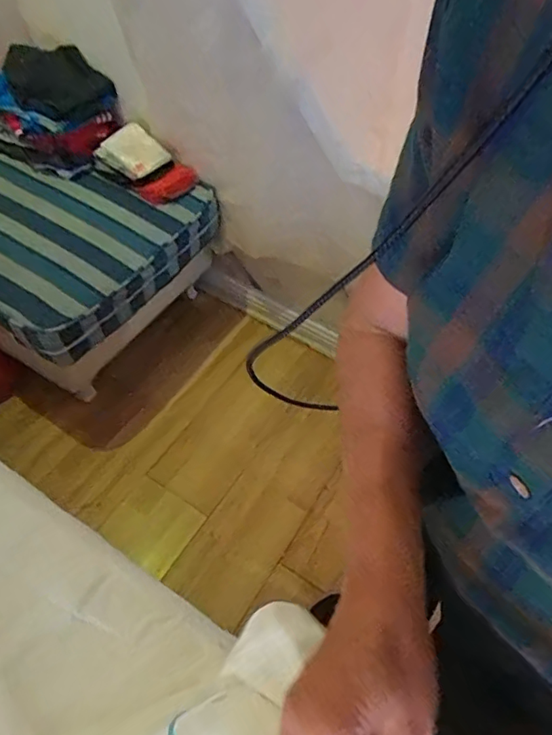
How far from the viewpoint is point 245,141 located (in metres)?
1.245

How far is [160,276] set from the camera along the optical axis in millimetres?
1353

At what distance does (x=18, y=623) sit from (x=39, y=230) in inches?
38.87

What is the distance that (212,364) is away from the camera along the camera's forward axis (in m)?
1.616

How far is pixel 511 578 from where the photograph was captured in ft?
1.175

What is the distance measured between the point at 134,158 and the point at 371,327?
1.208 metres

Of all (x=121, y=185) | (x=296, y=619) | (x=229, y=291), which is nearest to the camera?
(x=296, y=619)

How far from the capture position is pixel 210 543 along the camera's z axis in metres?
1.320

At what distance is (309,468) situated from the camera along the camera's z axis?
140.4cm

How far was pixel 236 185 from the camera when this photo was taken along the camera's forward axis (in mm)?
1359

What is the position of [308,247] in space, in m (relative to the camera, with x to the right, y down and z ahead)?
(0.087, -0.322, 1.400)

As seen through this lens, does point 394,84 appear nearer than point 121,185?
Yes

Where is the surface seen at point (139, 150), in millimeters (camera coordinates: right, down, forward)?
(-362, -576, 1387)

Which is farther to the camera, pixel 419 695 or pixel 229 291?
pixel 229 291

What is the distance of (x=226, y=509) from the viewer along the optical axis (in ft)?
4.473

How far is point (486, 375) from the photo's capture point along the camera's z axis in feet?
0.881

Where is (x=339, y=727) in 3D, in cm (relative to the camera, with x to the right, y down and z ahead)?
(2.9, 16.6, 24.1)

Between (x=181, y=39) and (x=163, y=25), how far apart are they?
0.180 feet

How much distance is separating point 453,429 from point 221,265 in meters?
1.327

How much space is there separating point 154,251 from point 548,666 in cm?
115.0

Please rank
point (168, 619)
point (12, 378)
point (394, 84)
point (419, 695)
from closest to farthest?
1. point (419, 695)
2. point (168, 619)
3. point (394, 84)
4. point (12, 378)

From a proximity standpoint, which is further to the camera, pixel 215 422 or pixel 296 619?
pixel 215 422

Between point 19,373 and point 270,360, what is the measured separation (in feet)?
2.433
